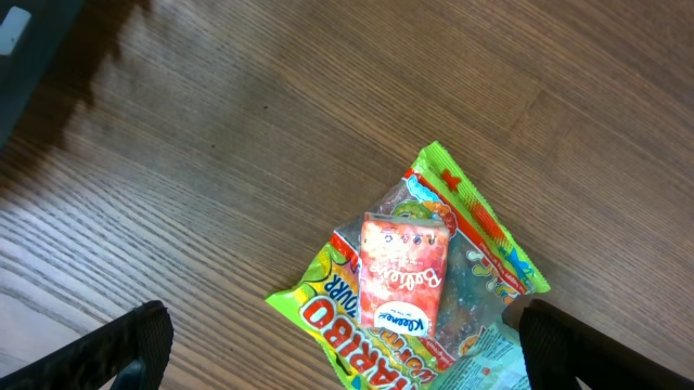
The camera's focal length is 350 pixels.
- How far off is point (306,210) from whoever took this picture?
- 10.1 in
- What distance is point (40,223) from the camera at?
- 9.7 in
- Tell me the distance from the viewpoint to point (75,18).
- 9.0 in
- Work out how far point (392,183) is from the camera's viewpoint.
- 10.2 in
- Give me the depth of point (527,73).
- 10.0 in
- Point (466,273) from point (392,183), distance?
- 3.2 in
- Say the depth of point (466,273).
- 9.3 in
